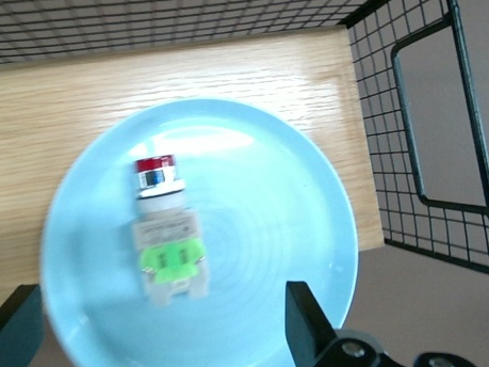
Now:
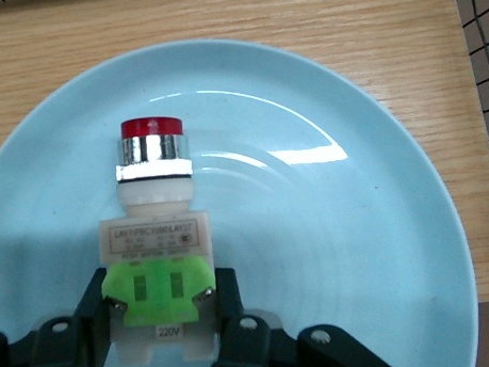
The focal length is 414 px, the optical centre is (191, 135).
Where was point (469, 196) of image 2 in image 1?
[356, 188]
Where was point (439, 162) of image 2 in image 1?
[340, 168]
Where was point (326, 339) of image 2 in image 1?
on the gripper
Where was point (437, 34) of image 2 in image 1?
[341, 86]
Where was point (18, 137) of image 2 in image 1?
[82, 161]
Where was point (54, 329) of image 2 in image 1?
on the gripper
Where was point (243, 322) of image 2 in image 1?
on the gripper
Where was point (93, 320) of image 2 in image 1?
on the gripper
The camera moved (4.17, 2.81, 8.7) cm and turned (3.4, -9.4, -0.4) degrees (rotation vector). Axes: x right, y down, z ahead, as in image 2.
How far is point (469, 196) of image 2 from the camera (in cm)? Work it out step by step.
In image 1: (356, 188)
Lens distortion: small
Without the rotation = (356, 188) rotated by (-3.4, 9.4, 0.4) degrees = (443, 220)
Parallax in x = 443 - 469 = -26 px
Pixels from centre = 443 - 191 = 252 px
Depth = (focal length · move right - pixels from centre · move ahead) / parallax = (414 · 4.17 - 252 · 8.7) / (-26) = (1726.38 - 2192.4) / (-26) = -466.02 / (-26) = 17.9 cm
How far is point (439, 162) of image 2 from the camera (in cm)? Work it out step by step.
In image 1: (340, 168)
Lens distortion: small
Without the rotation = (340, 168) rotated by (-3.4, 9.4, 0.4) degrees = (423, 198)
Parallax in y = 198 - 162 = 36 px
Pixels from centre = 198 - 135 = 63 px
Depth = (focal length · move down - pixels from centre · move ahead) / parallax = (414 · 2.81 - 63 · 8.7) / 36 = (1163.34 - 548.1) / 36 = 615.24 / 36 = 17.1 cm
